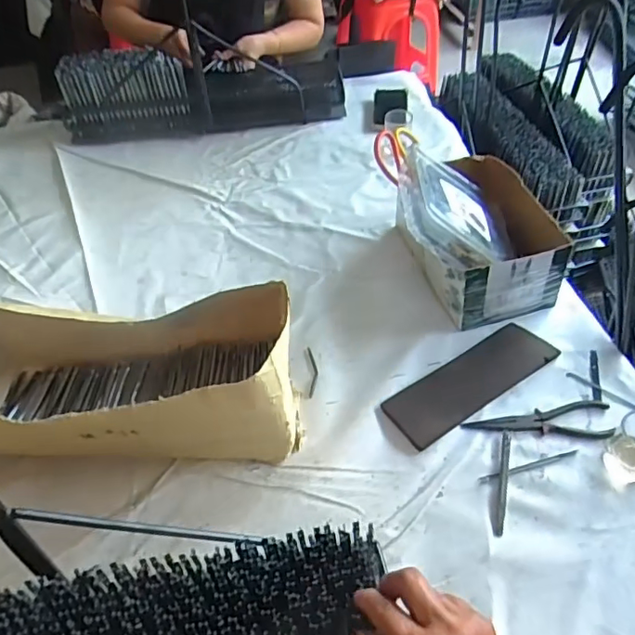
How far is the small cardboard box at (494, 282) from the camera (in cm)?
89.2
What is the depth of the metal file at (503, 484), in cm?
65.6
